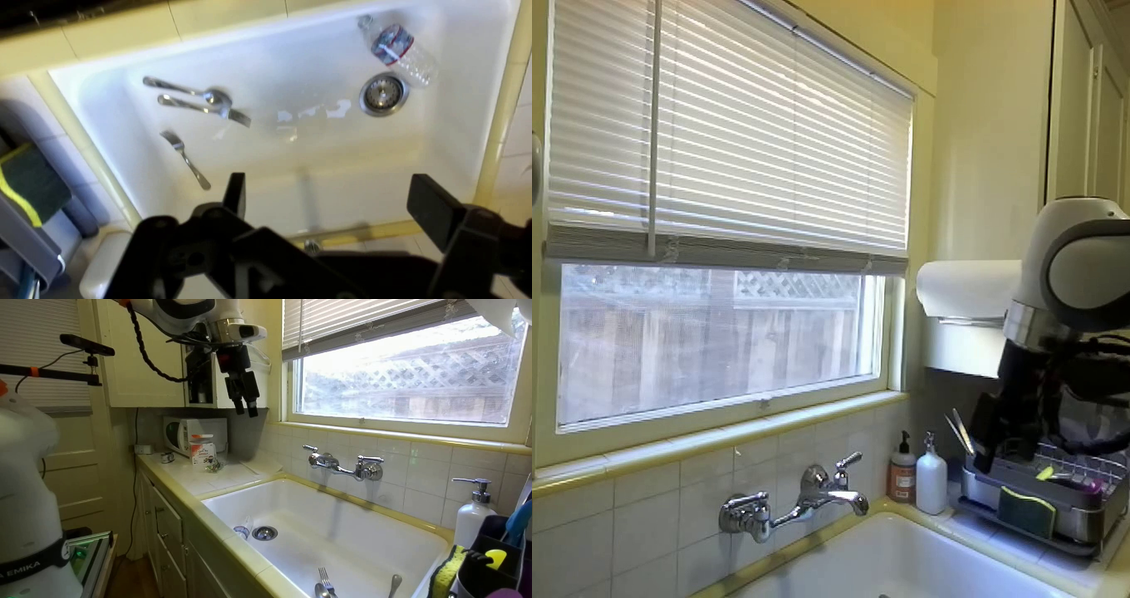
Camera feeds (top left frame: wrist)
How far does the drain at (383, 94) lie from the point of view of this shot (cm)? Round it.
70 centimeters
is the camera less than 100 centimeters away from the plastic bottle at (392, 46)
yes
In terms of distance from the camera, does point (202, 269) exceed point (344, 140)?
no
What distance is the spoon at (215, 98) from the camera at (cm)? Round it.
67 centimeters
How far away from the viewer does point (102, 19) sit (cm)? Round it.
41 centimeters
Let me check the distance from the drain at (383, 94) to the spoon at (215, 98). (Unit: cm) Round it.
38 centimeters
